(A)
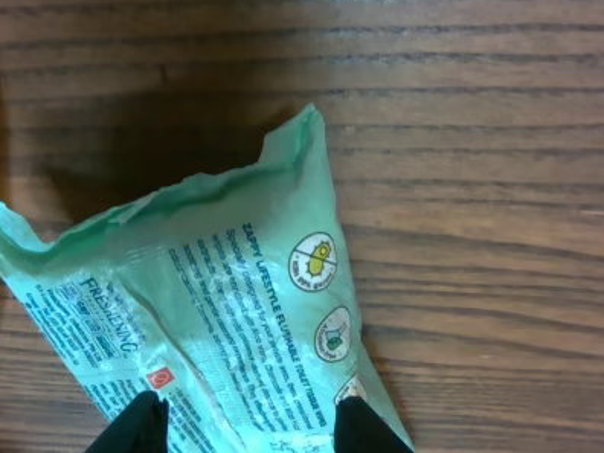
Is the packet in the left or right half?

Left

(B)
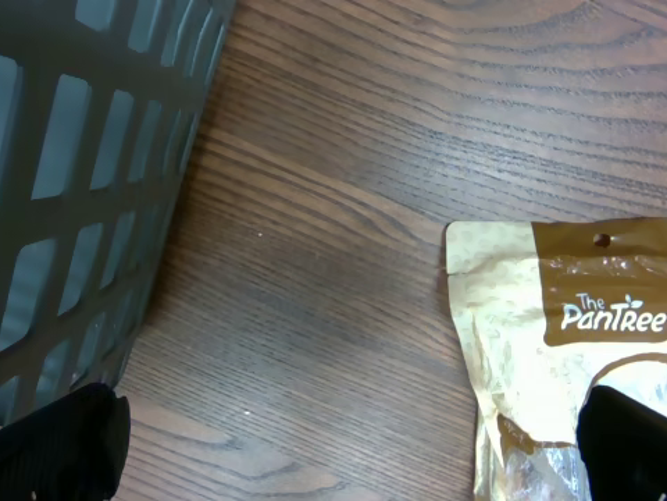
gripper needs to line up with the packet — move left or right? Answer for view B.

Right

